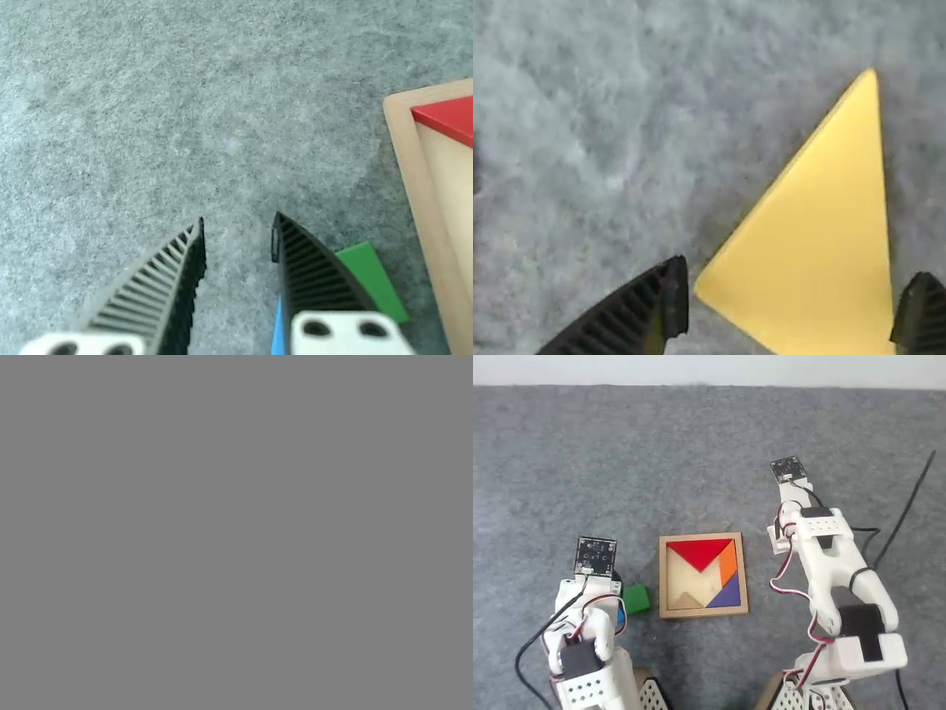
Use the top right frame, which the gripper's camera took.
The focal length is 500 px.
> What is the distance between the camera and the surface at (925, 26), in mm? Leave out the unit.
121
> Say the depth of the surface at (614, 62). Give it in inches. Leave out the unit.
4.8
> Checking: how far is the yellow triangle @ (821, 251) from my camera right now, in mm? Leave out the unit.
122
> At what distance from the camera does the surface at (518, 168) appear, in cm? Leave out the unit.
12.5
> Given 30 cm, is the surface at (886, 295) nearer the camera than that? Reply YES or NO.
YES
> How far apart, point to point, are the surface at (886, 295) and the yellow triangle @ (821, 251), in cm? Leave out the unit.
2.1
